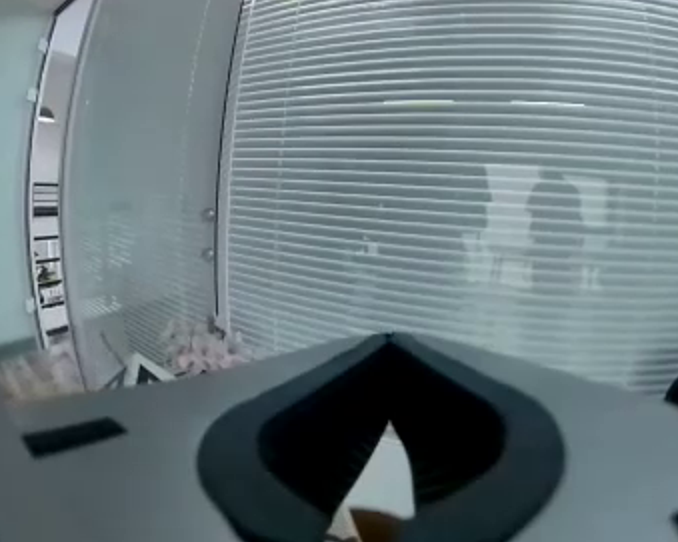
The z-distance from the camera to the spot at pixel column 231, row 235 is 73.4 centimetres.
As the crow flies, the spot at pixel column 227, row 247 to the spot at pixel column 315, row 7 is 60.0 centimetres.
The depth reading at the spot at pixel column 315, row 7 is 51.6 centimetres.
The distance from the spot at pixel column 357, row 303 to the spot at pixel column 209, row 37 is 79.3 centimetres.
